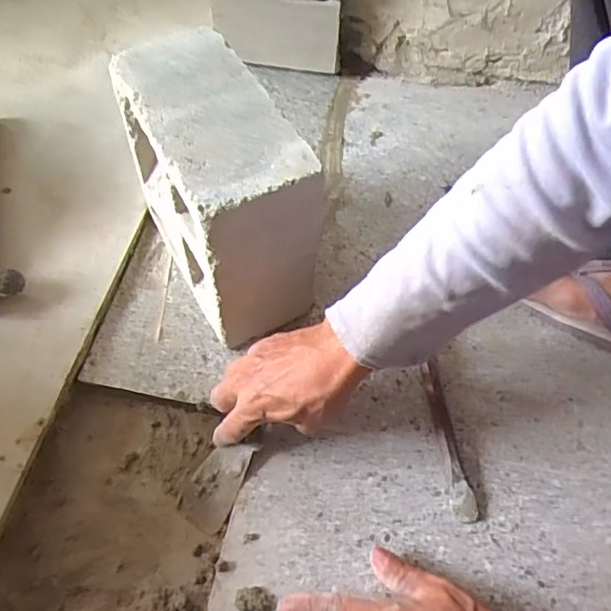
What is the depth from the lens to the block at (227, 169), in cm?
49.2
